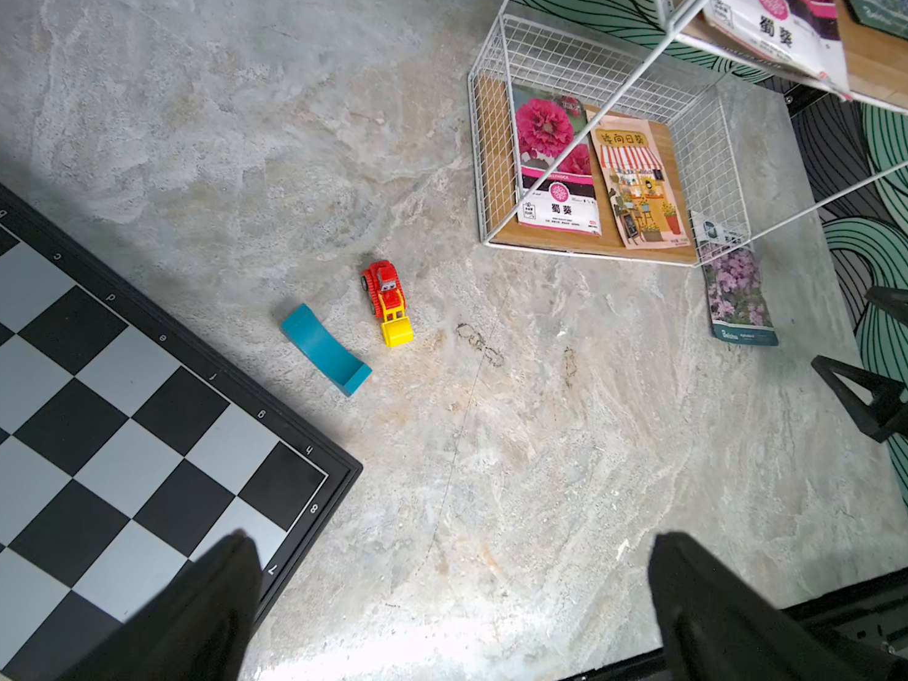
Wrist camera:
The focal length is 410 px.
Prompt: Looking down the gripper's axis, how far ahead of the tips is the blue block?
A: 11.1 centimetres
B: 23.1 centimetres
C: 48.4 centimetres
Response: B

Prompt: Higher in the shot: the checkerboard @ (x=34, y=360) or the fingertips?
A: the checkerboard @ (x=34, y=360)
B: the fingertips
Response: A

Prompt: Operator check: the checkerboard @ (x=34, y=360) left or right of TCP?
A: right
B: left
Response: B

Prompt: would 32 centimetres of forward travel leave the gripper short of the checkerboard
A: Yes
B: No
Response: B

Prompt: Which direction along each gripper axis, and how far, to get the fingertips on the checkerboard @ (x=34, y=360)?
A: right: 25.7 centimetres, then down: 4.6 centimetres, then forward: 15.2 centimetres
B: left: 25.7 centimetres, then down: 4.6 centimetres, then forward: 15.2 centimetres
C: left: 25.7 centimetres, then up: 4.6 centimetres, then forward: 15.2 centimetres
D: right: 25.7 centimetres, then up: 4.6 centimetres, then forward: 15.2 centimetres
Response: B

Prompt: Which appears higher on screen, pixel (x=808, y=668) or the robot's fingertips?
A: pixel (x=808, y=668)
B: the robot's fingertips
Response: B

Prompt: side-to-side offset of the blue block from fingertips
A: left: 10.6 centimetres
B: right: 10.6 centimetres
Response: A

